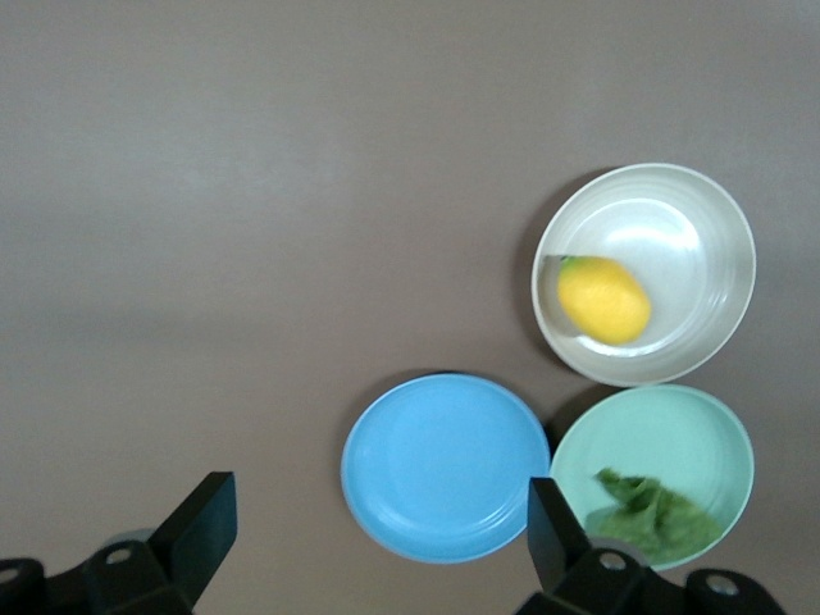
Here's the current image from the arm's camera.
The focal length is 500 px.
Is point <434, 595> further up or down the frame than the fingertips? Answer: Down
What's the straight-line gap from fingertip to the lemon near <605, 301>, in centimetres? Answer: 30 cm
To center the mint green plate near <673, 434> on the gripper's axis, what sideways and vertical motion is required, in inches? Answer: Right 10 in, down 3 in
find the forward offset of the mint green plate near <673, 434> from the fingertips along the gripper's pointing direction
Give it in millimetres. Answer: 316 mm
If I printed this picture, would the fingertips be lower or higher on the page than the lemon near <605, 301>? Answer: Lower
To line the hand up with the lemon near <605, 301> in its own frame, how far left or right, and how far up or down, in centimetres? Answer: Right 17 cm, up 5 cm
